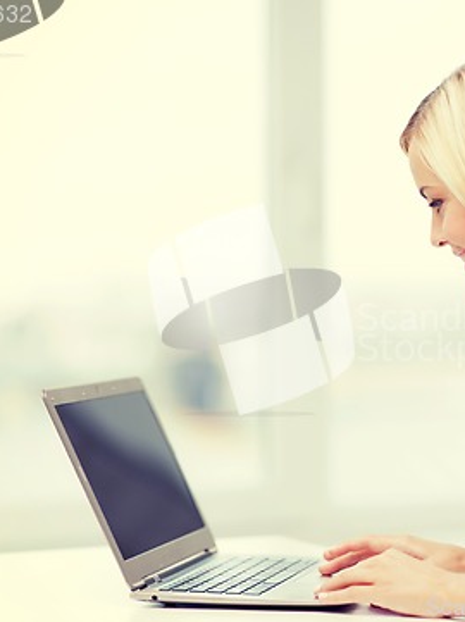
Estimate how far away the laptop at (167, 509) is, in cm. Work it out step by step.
Edges: (48, 389), (265, 606)
Real size ≈ 35.5 cm
Size in pixels = √((265 - 48)² + (606 - 389)²) = 307 px
Focal length ≈ 2330 px
Depth = focal length · real size / size in pixels = 2330 · 35.5 / 307 = 269.4 cm
